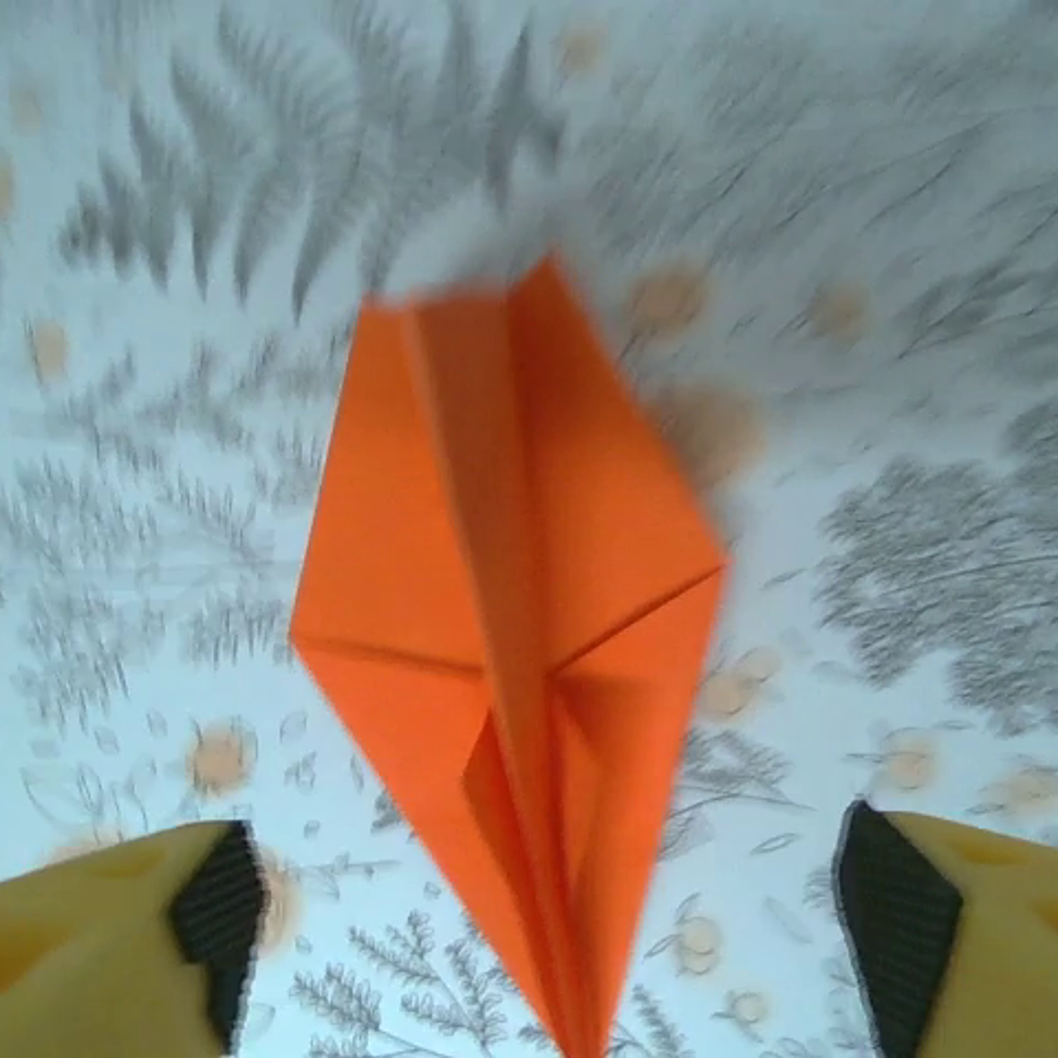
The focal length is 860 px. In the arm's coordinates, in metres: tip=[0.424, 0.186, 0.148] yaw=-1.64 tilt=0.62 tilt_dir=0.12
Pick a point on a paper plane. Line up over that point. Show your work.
Paper plane: at (516, 640)
Spot straight below the gripper: (615, 752)
Gap right in the image ≈ -0.021 m
Gap up in the image ≈ 0.028 m
Image right, in the arm's axes = (cos(yaw), sin(yaw)) = (cos(-1.64), sin(-1.64)) = (-0.069, -0.998)
Image up, in the arm's axes = (-sin(yaw), cos(yaw)) = (0.998, -0.069)
Move = gap right * image right + gap up * image up = -0.021 * (-0.069, -0.998) + 0.028 * (0.998, -0.069) = (0.029, 0.019) m
Goal = tip + move = (0.424, 0.186) + (0.029, 0.019) = (0.453, 0.205) m
Length of the move = sqrt(0.029^2 + 0.019^2) = 0.035 m
Lined up before moving (within 0.02 m)? 0.035 >= 0.02, so no
